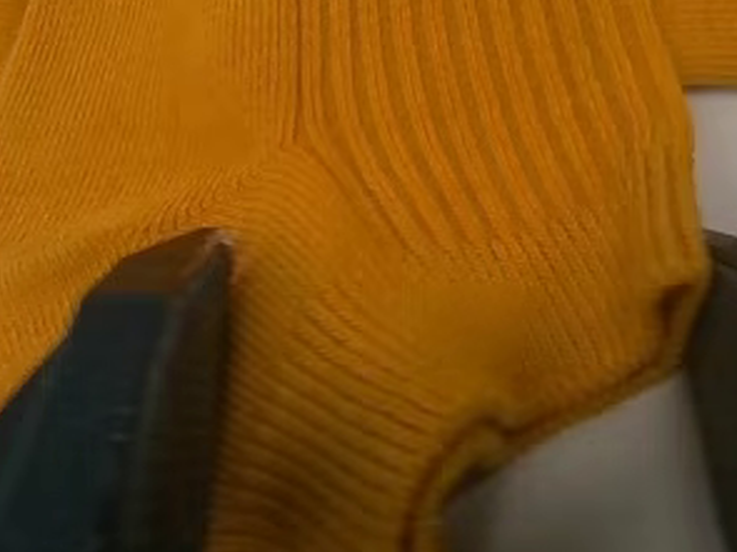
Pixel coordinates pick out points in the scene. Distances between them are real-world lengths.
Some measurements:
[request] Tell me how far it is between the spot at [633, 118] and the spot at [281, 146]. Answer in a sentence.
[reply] The distance separating the spot at [633, 118] and the spot at [281, 146] is roughly 3.5 centimeters.
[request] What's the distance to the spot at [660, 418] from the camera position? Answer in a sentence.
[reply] As far as I can tell, the spot at [660, 418] is 9.4 centimeters from the camera.
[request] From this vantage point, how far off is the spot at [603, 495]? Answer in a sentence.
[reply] As far as I can tell, the spot at [603, 495] is 9.3 centimeters from the camera.
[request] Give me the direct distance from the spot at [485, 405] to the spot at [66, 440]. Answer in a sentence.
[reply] The spot at [485, 405] and the spot at [66, 440] are 3.4 centimeters apart.
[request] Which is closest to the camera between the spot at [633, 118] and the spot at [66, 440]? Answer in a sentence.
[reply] Between the spot at [633, 118] and the spot at [66, 440], the lens is nearest to the spot at [66, 440].
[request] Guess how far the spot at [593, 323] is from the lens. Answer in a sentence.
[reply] Seen from the camera, the spot at [593, 323] lies at a depth of 9.4 centimeters.
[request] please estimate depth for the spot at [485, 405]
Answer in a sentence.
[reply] The distance from the camera to the spot at [485, 405] is 8.3 centimeters.
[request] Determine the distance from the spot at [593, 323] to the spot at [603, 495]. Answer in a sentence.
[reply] A straight line from the spot at [593, 323] to the spot at [603, 495] would be 1.6 centimeters long.
